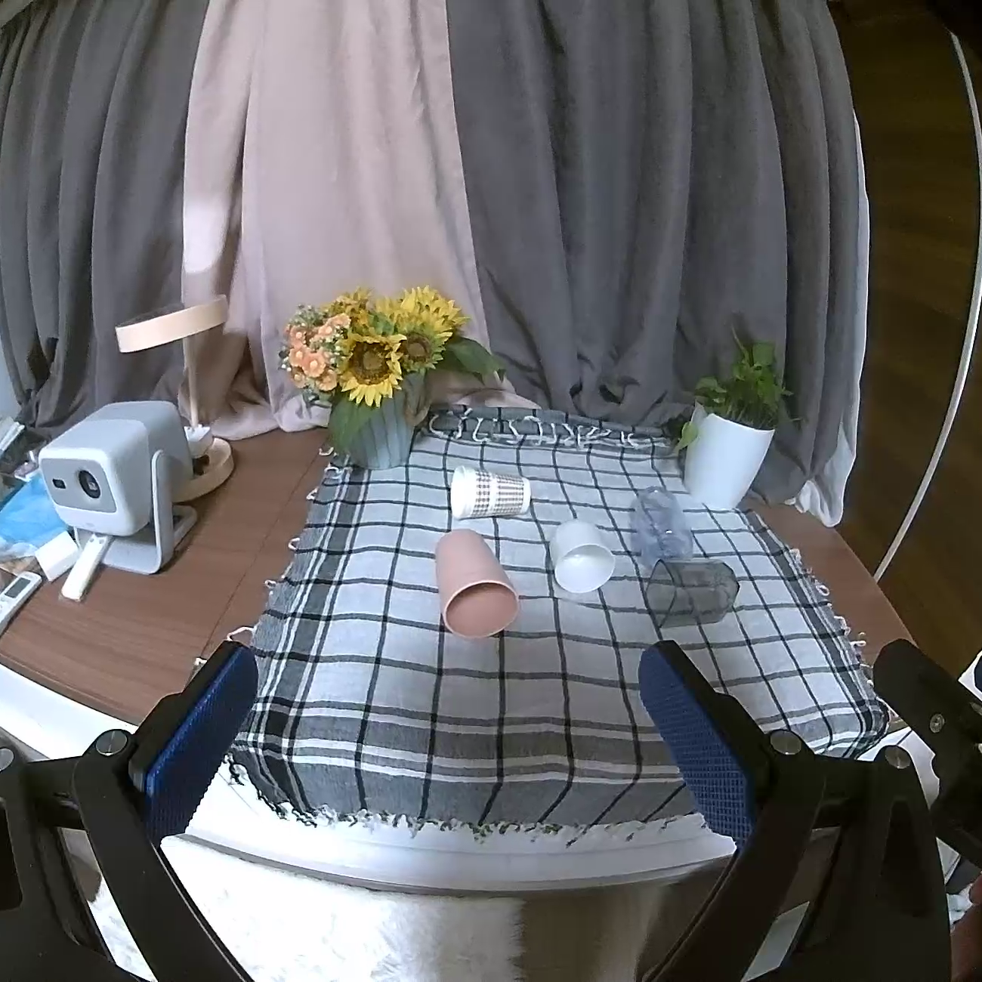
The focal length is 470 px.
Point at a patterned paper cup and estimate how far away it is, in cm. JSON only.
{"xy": [489, 492], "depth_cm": 59.0}
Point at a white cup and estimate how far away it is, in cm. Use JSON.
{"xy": [579, 555], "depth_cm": 49.5}
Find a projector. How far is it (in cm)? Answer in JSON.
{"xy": [113, 483], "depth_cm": 41.0}
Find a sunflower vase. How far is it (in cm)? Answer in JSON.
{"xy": [381, 377], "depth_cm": 56.3}
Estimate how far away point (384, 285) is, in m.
0.70
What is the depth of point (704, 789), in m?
0.07
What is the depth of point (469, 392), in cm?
82.2
